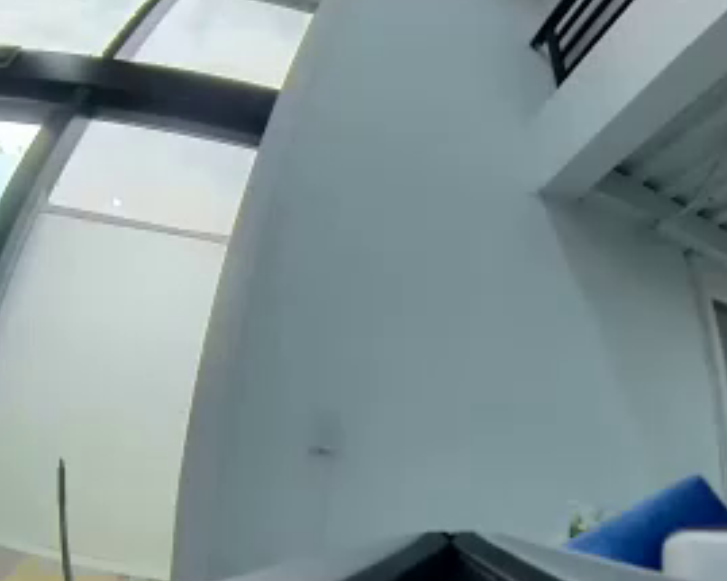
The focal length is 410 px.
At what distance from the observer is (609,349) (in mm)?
1404

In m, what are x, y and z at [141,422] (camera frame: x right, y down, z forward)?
(-0.740, 0.418, 1.262)

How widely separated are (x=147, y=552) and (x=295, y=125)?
1.517 m

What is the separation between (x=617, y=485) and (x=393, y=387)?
35.91 inches

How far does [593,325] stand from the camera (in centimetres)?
143.0

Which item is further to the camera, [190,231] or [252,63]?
[252,63]

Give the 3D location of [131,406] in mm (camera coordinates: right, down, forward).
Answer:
(-783, 369, 1277)

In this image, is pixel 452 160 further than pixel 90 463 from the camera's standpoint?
Yes

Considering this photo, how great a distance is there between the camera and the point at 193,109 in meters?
1.700

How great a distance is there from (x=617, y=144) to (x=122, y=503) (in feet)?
6.985

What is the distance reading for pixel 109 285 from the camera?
1.426 meters

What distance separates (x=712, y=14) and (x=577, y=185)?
2.771ft

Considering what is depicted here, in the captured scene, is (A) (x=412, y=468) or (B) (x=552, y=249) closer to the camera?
(A) (x=412, y=468)

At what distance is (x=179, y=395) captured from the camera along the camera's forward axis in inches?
51.83

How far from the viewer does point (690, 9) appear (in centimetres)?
90.6

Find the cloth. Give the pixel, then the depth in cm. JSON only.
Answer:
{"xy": [644, 517], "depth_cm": 12.2}

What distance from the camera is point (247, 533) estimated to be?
945mm

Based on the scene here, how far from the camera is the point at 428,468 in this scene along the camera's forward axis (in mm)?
1100
